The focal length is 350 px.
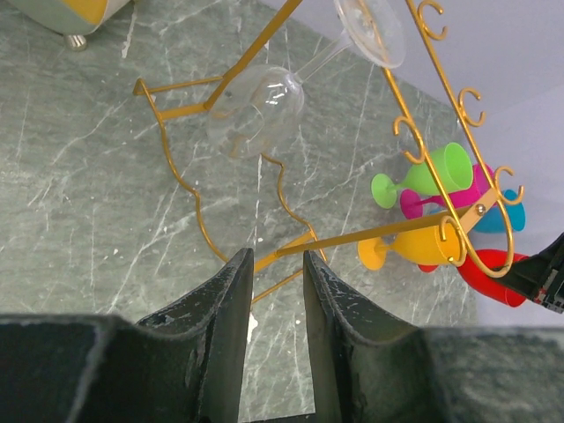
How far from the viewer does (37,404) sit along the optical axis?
0.031m

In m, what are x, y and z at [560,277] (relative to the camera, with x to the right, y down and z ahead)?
(0.353, 0.080, 0.432)

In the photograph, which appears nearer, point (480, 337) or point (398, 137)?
point (480, 337)

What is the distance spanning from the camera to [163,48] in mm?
512

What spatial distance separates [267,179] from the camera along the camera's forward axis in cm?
56.4

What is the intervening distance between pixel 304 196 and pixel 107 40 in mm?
372

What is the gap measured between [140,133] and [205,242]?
174 mm

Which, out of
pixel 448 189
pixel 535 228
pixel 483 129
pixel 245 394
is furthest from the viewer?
pixel 483 129

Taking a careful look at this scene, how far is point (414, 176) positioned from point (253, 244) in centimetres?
31.8

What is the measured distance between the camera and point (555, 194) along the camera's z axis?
2.464 ft

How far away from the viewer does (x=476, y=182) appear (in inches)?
24.32

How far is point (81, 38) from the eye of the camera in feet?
1.420

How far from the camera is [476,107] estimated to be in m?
0.900

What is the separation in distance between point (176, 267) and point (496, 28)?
2.400 feet

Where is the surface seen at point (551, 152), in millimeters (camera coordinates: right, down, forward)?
(615, -141, 775)

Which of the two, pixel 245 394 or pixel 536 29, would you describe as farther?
pixel 536 29

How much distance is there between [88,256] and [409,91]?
782 millimetres

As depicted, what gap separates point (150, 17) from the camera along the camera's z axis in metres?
0.511

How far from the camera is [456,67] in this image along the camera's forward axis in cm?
76.9

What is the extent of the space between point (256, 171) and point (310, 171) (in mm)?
112

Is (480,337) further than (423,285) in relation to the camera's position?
No

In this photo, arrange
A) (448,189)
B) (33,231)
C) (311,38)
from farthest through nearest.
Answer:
(311,38)
(448,189)
(33,231)

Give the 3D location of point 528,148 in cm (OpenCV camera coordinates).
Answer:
(59.4, -15.7, 81.8)
